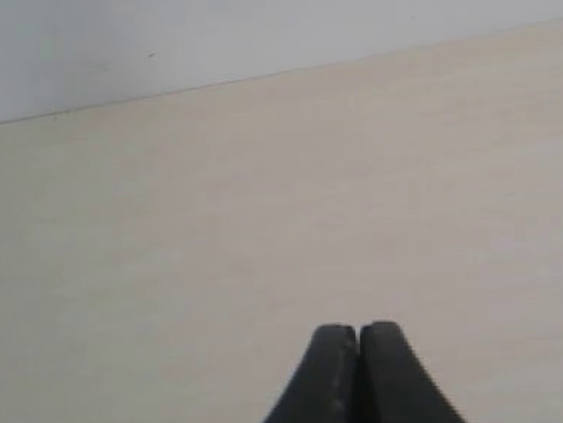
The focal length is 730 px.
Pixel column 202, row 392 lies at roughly 46 centimetres from the camera.
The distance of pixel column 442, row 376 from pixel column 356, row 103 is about 29 centimetres.
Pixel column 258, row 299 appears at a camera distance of 51 centimetres.
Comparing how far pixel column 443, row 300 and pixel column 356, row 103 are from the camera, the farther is pixel column 356, row 103.
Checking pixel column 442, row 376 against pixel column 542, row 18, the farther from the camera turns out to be pixel column 542, row 18.
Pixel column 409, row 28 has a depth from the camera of 67 centimetres.
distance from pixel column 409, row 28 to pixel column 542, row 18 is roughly 13 centimetres
